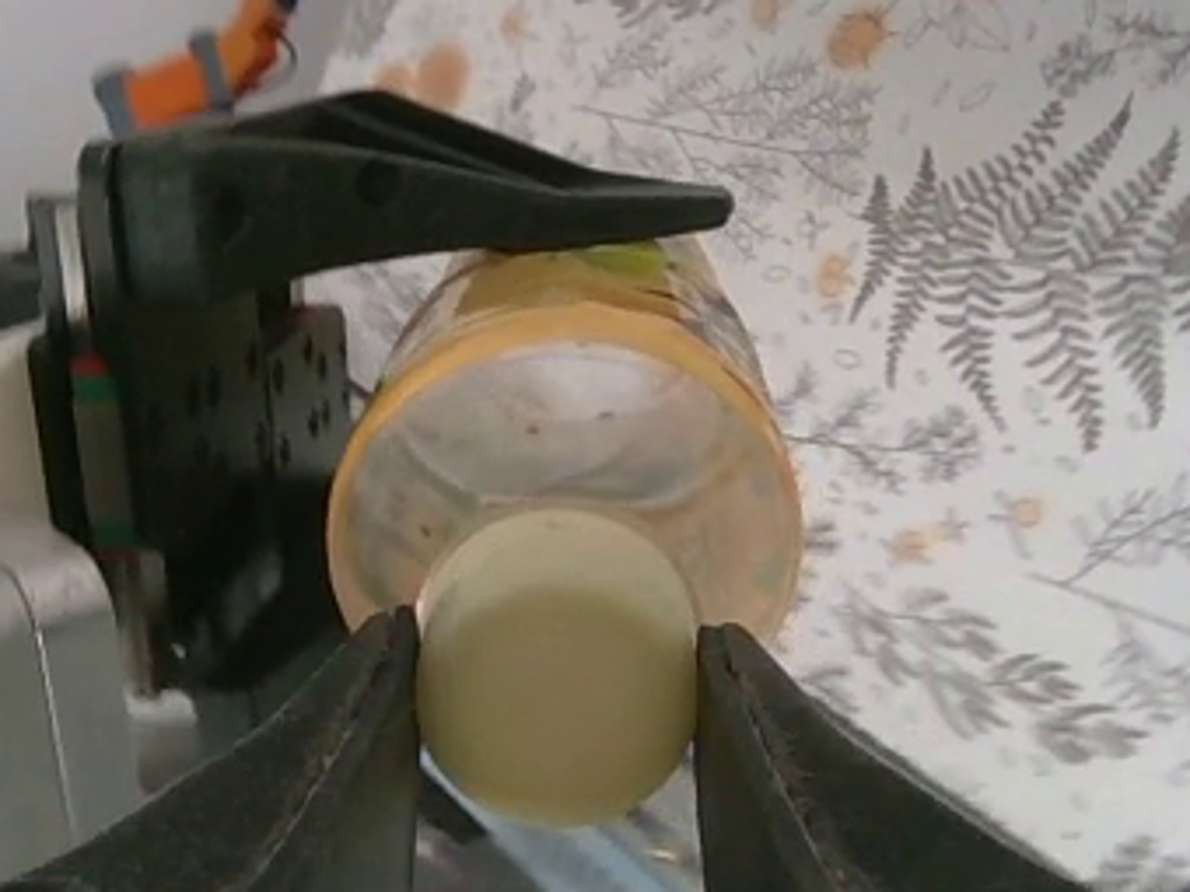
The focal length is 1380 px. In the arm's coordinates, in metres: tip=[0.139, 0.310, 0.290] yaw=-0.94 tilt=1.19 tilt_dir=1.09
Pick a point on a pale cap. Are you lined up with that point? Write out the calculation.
Pale cap: at (554, 697)
Where the gripper would land if lowered straight down: (561, 647)
Gap right in the picture ≈ 0.008 m
Gap up in the picture ≈ -0.005 m
Picture right, in the arm's axes = (cos(yaw), sin(yaw)) = (cos(-0.94), sin(-0.94)) = (0.590, -0.808)
Picture up, in the arm's axes = (-sin(yaw), cos(yaw)) = (0.808, 0.590)
Move = gap right × picture right + gap up × picture up = 0.008 × (0.590, -0.808) + (-0.005) × (0.808, 0.590) = (0.001, -0.009) m
Target = tip + move = (0.139, 0.310) + (0.001, -0.009) = (0.140, 0.301) m
Length of the move = √(0.001² + (-0.009)²) = 0.009 m
Lined up (within 0.02 m)? 0.009 < 0.02, so yes
